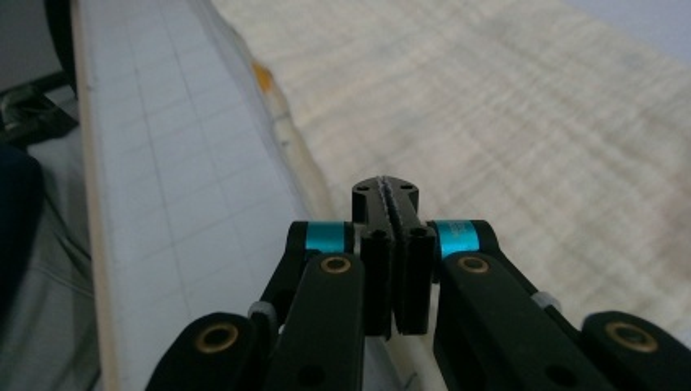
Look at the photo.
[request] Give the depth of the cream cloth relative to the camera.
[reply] Somewhere near 14.6cm.
